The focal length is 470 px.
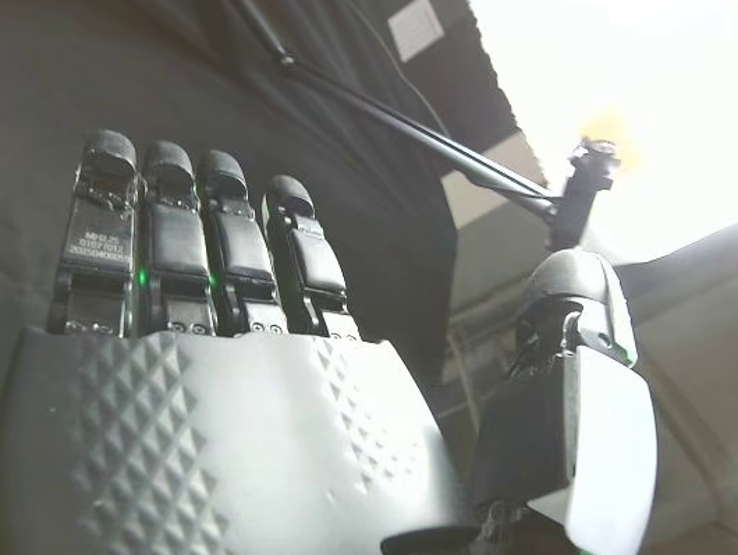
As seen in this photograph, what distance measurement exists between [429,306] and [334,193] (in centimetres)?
32.7

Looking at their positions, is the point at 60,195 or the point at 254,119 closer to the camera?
the point at 60,195

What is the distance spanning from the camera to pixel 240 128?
63.9cm

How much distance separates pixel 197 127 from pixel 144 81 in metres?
0.076

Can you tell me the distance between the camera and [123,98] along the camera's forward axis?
0.498 m

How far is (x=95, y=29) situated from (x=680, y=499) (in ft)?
6.312

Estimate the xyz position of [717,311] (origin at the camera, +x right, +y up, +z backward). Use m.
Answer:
(1.258, -0.123, -1.670)

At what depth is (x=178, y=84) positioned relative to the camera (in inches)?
22.34

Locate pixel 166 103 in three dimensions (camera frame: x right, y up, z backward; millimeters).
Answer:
(-237, 202, -549)

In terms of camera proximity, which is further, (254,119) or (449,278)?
(449,278)

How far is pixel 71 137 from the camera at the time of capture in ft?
1.431

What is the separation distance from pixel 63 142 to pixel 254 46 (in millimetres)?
322

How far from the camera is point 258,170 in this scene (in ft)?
2.156

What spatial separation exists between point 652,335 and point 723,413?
0.339 meters

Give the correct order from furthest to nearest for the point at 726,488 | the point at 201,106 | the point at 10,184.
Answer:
the point at 726,488 → the point at 201,106 → the point at 10,184

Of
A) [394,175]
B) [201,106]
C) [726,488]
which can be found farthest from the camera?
[726,488]

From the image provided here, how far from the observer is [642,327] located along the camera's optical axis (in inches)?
67.68

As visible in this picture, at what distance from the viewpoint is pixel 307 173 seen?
72.1 centimetres

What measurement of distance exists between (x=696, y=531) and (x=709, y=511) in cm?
8.0

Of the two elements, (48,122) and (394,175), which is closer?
(48,122)

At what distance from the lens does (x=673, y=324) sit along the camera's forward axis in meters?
1.696

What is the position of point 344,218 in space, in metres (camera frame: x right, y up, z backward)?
(-0.041, 0.097, -0.780)

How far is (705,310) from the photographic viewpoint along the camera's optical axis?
168.2cm
